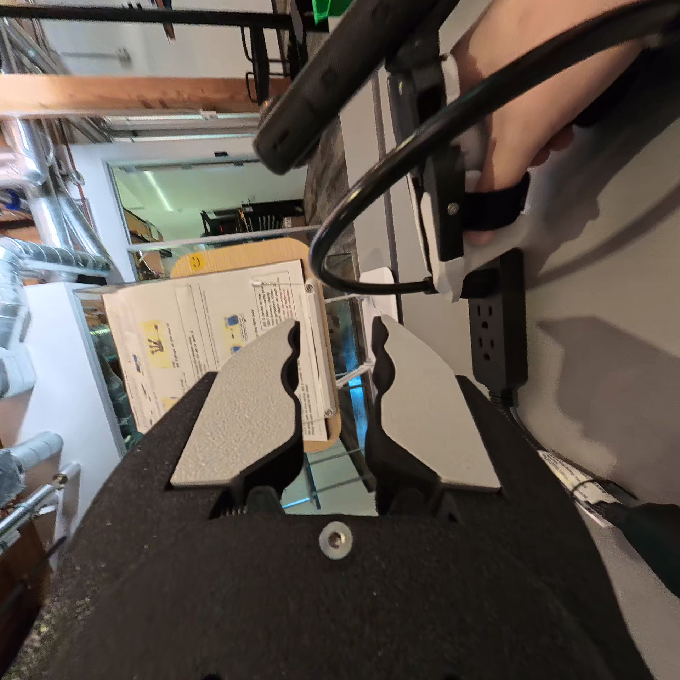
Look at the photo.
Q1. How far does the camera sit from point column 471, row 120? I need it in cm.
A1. Approximately 9.3 cm

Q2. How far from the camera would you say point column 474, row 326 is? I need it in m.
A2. Approximately 0.262 m

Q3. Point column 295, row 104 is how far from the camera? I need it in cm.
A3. Approximately 14.2 cm

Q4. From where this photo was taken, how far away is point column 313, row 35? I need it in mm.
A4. Approximately 2859 mm

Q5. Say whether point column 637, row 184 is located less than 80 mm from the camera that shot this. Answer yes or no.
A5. No

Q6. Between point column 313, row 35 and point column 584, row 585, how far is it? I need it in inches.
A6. Approximately 164.9 in

